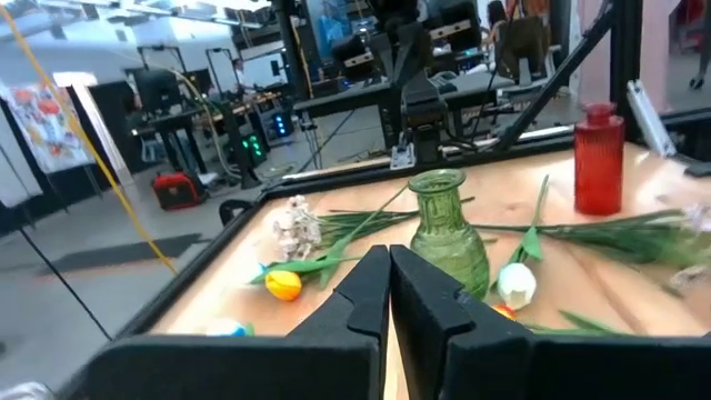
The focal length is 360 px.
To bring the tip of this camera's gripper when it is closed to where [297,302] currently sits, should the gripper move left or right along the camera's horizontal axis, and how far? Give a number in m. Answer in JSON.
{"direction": "left", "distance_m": 0.082}

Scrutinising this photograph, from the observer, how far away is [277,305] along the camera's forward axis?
1.392 feet

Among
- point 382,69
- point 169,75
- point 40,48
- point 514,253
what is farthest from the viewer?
point 40,48

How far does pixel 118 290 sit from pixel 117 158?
147.90 inches

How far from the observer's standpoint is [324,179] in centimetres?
82.3

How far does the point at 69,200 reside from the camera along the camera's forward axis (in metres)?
5.025

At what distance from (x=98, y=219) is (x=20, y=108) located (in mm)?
1954

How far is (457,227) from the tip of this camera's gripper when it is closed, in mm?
219

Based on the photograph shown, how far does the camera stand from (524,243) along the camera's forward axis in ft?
1.304

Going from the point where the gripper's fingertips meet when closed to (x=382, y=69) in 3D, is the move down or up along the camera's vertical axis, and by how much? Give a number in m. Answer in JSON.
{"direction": "up", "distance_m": 0.191}

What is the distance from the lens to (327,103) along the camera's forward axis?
1339 mm

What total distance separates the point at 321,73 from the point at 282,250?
3.238ft

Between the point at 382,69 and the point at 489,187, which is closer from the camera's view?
the point at 382,69

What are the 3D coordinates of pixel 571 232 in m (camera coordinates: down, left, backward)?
(0.034, -0.247, -0.414)

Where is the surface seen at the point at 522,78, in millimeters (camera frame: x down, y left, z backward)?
(-1224, -1606, -3499)

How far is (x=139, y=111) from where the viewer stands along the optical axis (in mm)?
3888

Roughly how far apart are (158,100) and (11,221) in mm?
2453

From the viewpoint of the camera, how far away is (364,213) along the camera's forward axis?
1.872 ft

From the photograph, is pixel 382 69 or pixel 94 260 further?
pixel 94 260

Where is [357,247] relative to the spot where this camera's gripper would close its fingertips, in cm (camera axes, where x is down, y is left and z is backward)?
(4.3, 1.2, -40.5)

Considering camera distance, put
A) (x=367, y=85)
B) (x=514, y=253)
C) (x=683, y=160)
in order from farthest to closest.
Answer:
(x=367, y=85) > (x=683, y=160) > (x=514, y=253)

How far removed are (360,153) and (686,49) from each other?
451.3 centimetres

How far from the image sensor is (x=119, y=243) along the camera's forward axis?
10.914 feet

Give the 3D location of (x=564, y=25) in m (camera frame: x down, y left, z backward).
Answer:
(-1.989, -2.301, -3.970)

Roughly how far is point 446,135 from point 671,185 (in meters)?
0.385

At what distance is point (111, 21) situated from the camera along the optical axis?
489.0cm
